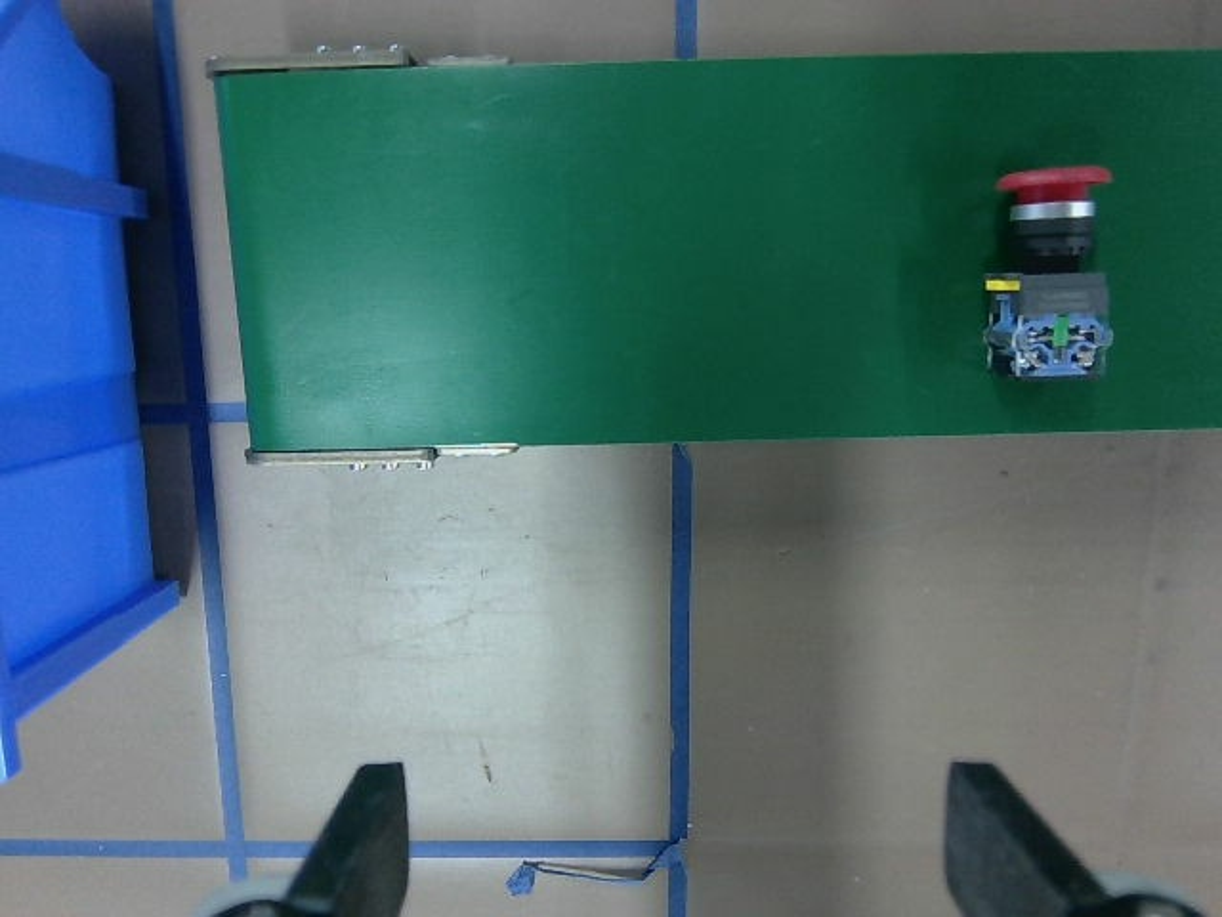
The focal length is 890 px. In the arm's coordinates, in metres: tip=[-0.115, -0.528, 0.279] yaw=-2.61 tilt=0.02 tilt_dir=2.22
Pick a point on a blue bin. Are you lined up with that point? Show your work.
Blue bin: pixel (79, 587)
Where the gripper would land: (643, 501)
Gap right in the picture ≈ -0.248 m
Gap up in the picture ≈ -0.021 m
Picture right, in the arm's axes = (cos(yaw), sin(yaw)) = (cos(-2.61), sin(-2.61)) = (-0.862, -0.507)
Picture up, in the arm's axes = (-sin(yaw), cos(yaw)) = (0.507, -0.862)
Move = gap right × picture right + gap up × picture up = -0.248 × (-0.862, -0.507) + (-0.021) × (0.507, -0.862) = (0.203, 0.144) m
Target = tip + move = (-0.115, -0.528) + (0.203, 0.144) = (0.088, -0.384) m
Length of the move = √(0.203² + 0.144²) = 0.249 m
Lined up (within 0.02 m)? 0.249 ≥ 0.02, so no
